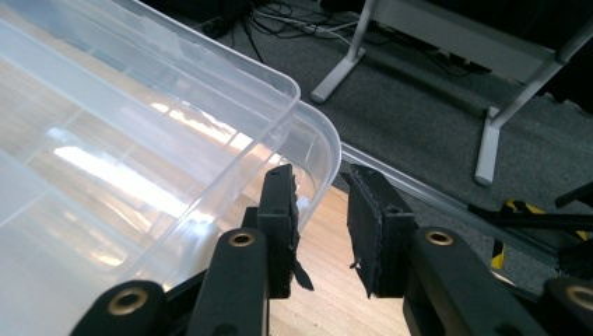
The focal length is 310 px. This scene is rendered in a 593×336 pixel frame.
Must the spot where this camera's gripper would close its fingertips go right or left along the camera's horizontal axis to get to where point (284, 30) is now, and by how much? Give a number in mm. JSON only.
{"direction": "left", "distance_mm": 70}

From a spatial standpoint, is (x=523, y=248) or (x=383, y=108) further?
(x=383, y=108)

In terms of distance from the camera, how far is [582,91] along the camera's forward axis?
1.57 metres

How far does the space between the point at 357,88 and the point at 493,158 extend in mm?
667

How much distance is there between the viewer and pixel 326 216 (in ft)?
1.01

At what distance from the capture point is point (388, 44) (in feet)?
5.64

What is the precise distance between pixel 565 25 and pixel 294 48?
117.0 cm

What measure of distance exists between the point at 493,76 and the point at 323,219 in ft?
6.07

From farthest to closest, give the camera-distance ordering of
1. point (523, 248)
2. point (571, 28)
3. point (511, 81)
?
1. point (511, 81)
2. point (571, 28)
3. point (523, 248)

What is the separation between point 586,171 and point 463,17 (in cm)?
92.1

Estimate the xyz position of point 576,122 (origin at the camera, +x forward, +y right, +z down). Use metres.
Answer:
(1.583, 1.473, -0.238)

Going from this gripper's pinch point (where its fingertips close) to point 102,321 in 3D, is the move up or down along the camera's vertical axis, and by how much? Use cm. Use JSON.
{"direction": "down", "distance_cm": 1.9}

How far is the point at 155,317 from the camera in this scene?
5.2 cm

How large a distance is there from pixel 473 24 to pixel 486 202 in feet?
2.36

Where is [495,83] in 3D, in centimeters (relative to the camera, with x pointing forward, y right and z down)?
(166.7, 110.4, -46.8)

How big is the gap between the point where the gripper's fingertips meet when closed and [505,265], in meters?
1.22

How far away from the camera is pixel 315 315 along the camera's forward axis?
0.833ft

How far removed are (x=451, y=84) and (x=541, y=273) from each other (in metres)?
0.98

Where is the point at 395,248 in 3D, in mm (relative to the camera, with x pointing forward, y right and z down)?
(75, 24, 20)

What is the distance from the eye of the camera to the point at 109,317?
0.05 m

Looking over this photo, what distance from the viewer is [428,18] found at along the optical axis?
1275 mm

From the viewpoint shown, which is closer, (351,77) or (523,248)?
(523,248)

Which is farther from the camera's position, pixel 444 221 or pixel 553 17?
pixel 553 17

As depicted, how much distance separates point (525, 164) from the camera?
1353 mm

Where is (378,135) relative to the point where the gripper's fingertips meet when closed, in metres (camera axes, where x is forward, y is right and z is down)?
(1.202, 0.347, -0.149)

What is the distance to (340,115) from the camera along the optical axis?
134.7 cm

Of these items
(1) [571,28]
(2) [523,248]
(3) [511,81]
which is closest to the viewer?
(2) [523,248]
